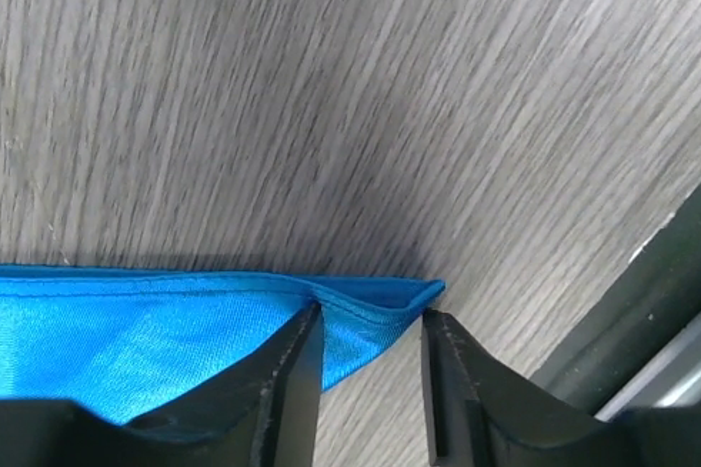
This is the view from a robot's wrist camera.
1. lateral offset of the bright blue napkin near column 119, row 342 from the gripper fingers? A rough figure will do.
Left 7cm
